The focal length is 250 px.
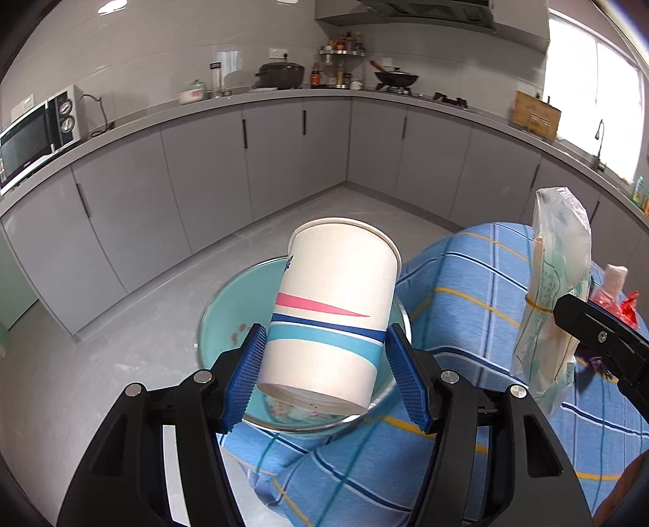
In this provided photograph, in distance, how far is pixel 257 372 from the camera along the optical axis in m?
0.099

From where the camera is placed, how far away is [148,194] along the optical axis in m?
0.799

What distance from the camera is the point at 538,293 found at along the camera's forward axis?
10.0 cm

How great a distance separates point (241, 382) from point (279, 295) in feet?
0.157

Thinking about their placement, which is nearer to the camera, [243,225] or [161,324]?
[161,324]

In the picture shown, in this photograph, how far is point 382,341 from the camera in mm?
109

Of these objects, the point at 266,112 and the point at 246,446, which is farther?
the point at 266,112

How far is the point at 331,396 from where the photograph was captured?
0.084 metres

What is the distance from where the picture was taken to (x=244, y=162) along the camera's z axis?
1106mm

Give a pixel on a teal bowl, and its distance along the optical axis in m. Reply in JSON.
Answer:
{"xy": [220, 323], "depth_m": 0.274}

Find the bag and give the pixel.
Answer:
(556, 300)

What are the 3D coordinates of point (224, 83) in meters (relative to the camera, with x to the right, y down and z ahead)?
(-0.661, -1.201, 1.217)

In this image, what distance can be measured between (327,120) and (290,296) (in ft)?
5.111

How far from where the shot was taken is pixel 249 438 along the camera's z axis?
1.079ft

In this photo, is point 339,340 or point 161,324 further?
point 161,324

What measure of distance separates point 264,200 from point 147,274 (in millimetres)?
743

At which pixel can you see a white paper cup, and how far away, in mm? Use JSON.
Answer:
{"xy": [332, 312], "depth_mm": 102}

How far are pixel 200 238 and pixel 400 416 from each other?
3.898ft

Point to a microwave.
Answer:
[36, 134]

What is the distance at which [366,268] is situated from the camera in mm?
117

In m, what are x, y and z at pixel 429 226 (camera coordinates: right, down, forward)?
(0.692, -0.270, 1.549)
